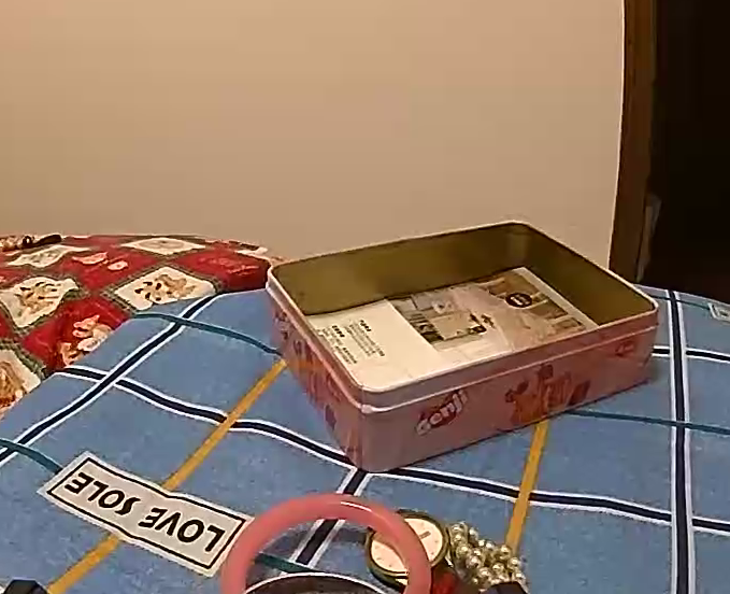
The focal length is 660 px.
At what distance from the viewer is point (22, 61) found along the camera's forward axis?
150.8cm

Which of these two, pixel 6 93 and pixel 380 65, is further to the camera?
pixel 6 93

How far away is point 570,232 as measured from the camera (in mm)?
1424

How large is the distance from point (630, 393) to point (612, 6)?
1122mm

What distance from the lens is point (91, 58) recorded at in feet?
4.848

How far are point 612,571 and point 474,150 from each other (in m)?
1.238

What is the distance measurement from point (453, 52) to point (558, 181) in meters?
0.348

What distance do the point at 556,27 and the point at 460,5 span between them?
0.650ft

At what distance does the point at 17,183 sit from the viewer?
166.7 centimetres

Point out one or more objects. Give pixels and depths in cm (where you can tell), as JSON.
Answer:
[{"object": "open pink tin", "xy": [492, 395], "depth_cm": 32.1}, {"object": "pink bangle", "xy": [329, 535]}]

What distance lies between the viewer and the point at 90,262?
588 mm

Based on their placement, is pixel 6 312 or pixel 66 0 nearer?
pixel 6 312

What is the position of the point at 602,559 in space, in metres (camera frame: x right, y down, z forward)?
(0.104, 0.105, 0.251)

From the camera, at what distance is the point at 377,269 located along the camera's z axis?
0.448 m

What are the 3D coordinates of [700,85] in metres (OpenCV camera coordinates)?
(1.481, -0.970, 2.542)

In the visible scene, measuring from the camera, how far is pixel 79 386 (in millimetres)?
352

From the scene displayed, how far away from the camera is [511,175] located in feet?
4.607
